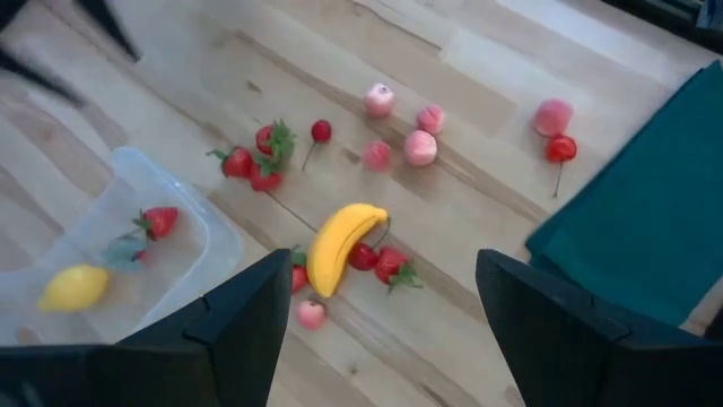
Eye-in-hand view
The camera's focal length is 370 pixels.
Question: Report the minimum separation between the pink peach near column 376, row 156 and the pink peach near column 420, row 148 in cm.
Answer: ~1.6 cm

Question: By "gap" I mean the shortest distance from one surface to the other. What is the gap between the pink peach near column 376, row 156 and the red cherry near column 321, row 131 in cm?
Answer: ~3.8 cm

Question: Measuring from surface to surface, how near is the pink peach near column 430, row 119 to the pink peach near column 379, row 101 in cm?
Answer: ~2.8 cm

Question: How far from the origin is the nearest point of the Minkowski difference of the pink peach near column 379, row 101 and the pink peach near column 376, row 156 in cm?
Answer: ~3.1 cm

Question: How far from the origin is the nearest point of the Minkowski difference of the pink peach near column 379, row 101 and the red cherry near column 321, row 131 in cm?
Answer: ~4.0 cm

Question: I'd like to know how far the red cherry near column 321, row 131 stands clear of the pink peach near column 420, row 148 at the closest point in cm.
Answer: ~7.6 cm

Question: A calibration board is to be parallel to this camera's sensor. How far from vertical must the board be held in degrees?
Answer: ~75 degrees

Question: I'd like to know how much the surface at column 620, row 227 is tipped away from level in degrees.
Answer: ~2 degrees

